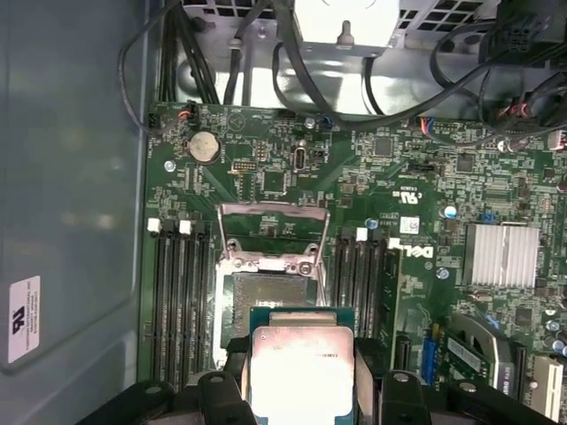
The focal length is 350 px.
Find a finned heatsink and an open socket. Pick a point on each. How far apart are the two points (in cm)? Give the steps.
Finned heatsink: at (503, 255), depth ≈ 23.6 cm
Open socket: at (266, 297), depth ≈ 24.3 cm
Difference in the image plane ≈ 16.5 cm
Depth difference = 24.3 − 23.6 = 0.7 cm
Straight-line distance = √(difference in the image plane² + depth difference²) = √(16.5² + 0.7²) = 16.5 cm
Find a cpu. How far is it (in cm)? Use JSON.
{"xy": [301, 368], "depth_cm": 14.1}
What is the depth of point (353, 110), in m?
0.255
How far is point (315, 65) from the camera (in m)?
0.254
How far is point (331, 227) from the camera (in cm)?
24.5
